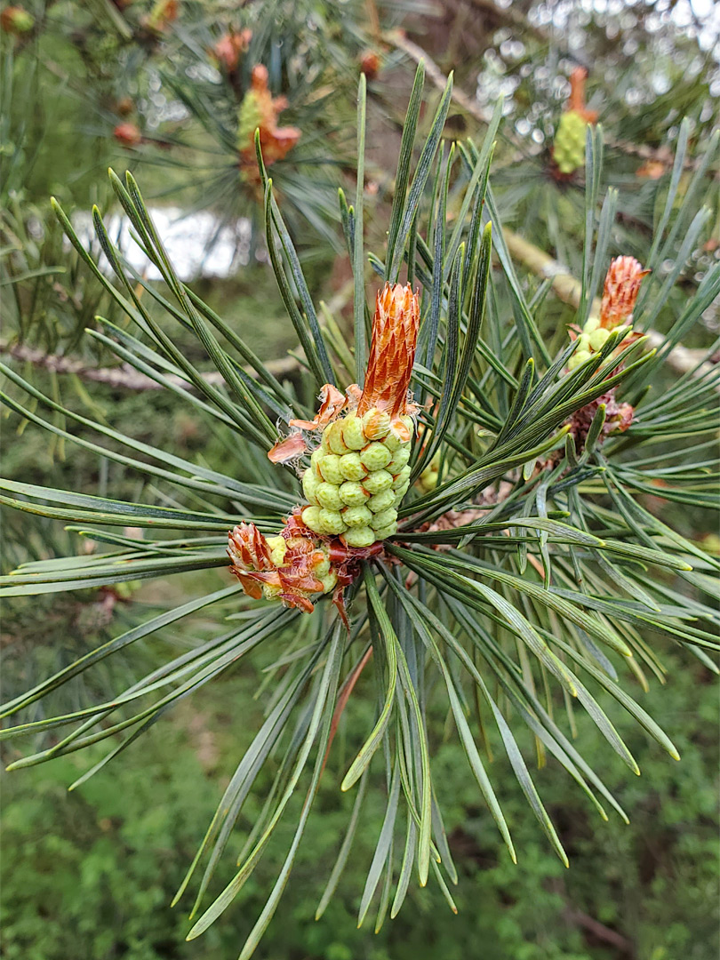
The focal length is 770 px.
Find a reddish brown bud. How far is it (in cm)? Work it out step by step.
Pixel: (392, 350)
Edge pixels: (383, 409), (400, 284)
Size in the image = √((400 − 383)² + (409 − 284)²) = 126 px
Actual size ≈ 1.7 cm
Distance from the camera = focal length × actual size ÷ size in the image = 770 × 1.7 ÷ 126 = 10.4 cm
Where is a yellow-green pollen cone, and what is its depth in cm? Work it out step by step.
Pixel: (364, 435)
Edge pixels: (335, 535), (406, 285)
Size in the image = √((406 − 335)² + (535 − 285)²) = 260 px
Actual size ≈ 3.8 cm
Distance from the camera = focal length × actual size ÷ size in the image = 770 × 3.8 ÷ 260 = 11.3 cm
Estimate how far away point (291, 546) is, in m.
0.122
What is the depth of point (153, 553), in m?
0.122
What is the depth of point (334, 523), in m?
0.120
